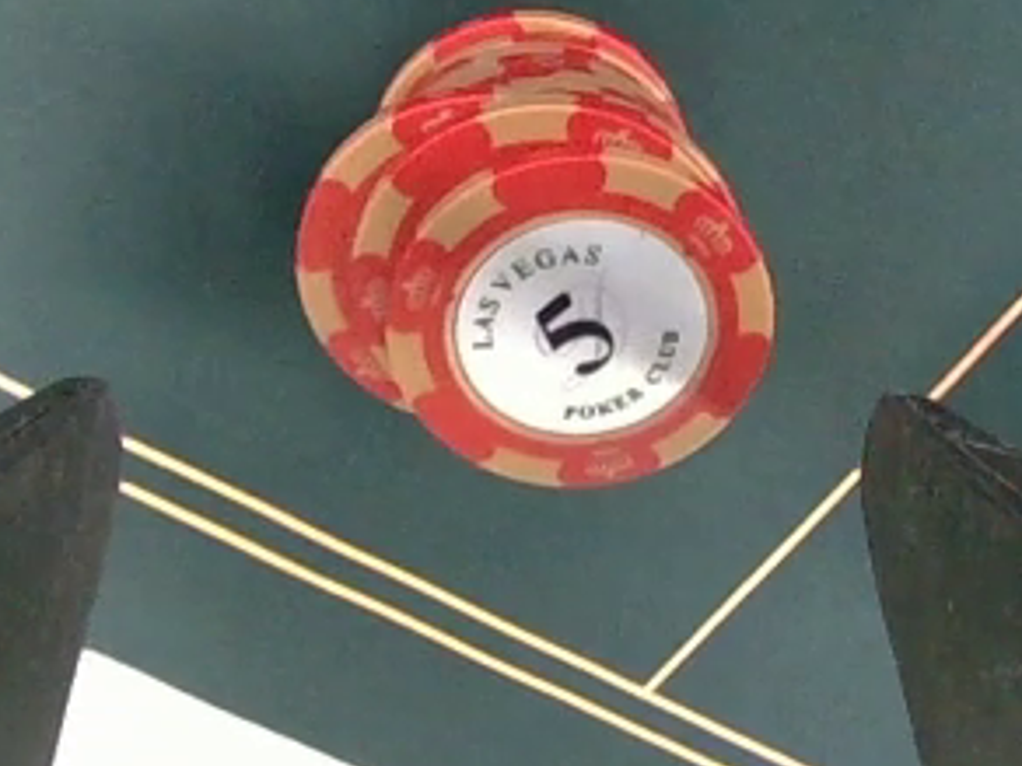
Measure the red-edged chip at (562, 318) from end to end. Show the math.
Actual size ≈ 3.9 cm
Opposite edges: (390, 318), (771, 318)
Size in the image = 771 − 390 = 381 px
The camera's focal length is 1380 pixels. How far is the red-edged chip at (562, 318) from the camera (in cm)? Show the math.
Depth = focal length × actual size ÷ size in the image = 1380 × 3.9 ÷ 381 = 14.1 cm
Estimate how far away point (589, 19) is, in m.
0.167
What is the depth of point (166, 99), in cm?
17.1
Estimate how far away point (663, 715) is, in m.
0.224
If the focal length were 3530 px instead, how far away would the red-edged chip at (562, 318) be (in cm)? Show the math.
Depth = focal length × actual size ÷ size in the image = 3530 × 3.9 ÷ 381 = 36.1 cm
